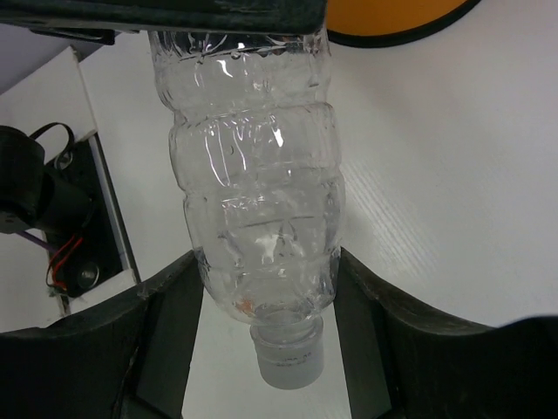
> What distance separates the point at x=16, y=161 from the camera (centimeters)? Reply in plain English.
Looking through the camera, the point at x=16, y=161 is about 30 centimeters away.
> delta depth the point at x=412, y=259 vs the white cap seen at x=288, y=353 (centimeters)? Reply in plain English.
How much farther the point at x=412, y=259 is than the white cap seen at x=288, y=353 from the camera: 15 centimeters.
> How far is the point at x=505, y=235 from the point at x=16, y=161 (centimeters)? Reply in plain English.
The distance from the point at x=505, y=235 to the point at x=16, y=161 is 42 centimeters.
